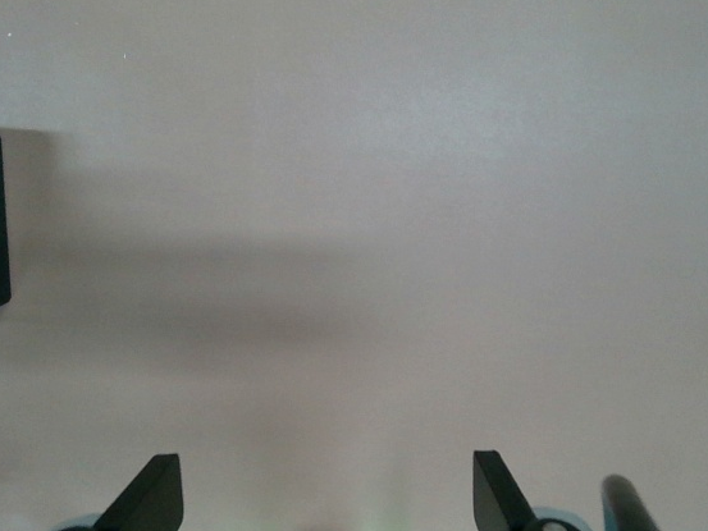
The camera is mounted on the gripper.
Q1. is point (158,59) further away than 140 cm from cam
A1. No

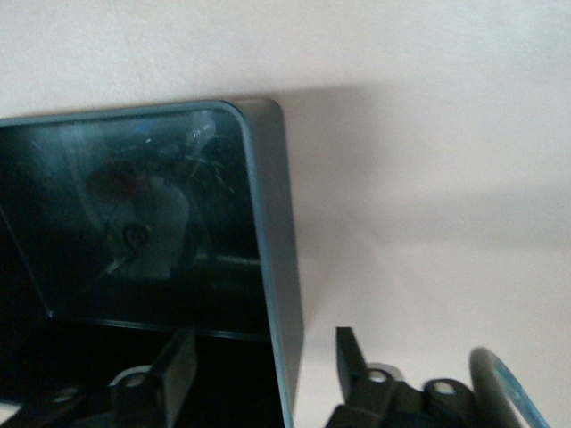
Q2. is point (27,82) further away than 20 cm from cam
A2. Yes

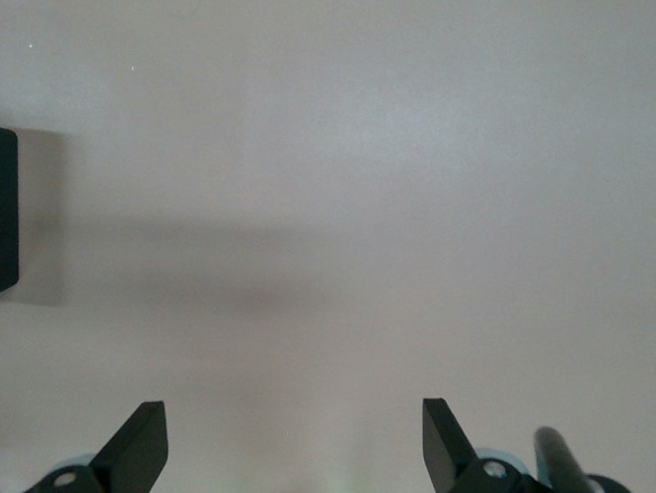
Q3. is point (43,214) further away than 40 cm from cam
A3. Yes

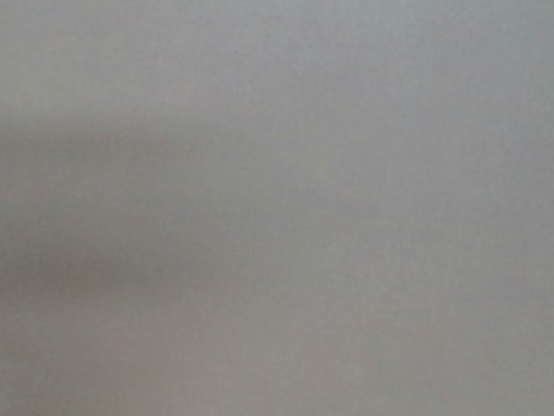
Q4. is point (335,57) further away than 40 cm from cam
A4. Yes

